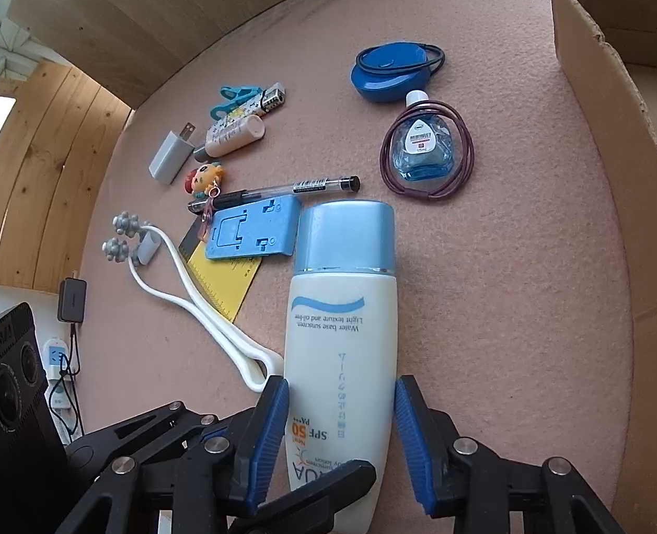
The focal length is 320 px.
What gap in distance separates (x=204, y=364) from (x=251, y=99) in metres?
0.207

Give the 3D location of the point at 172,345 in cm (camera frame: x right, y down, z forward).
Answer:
(-12.5, 5.9, 23.0)

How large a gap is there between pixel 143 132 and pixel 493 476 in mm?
538

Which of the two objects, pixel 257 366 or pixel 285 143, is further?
pixel 285 143

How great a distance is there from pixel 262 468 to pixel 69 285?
481 mm

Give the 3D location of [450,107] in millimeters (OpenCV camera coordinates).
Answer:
(62, -84, 145)

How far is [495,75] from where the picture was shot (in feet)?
0.463

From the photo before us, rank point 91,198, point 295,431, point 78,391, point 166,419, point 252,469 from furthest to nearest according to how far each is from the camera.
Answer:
point 91,198 > point 78,391 > point 166,419 > point 295,431 > point 252,469

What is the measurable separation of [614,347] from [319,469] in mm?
126

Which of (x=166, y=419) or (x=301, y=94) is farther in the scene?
(x=301, y=94)

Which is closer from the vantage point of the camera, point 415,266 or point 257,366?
point 415,266

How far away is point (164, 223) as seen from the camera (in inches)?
10.98

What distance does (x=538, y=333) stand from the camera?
10.8 cm

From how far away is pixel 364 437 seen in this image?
0.099 meters

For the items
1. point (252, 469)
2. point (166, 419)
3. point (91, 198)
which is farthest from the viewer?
point (91, 198)

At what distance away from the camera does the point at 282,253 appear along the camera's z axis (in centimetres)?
17.9

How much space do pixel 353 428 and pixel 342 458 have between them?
0.012 meters

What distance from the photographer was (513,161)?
0.129 meters

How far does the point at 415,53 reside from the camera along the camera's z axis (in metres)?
0.157

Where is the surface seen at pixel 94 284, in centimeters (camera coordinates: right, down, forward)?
(-33.5, 1.5, 37.3)

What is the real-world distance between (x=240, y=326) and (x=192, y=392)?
70mm

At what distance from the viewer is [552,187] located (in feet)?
0.381

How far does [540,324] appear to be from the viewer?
4.26 inches
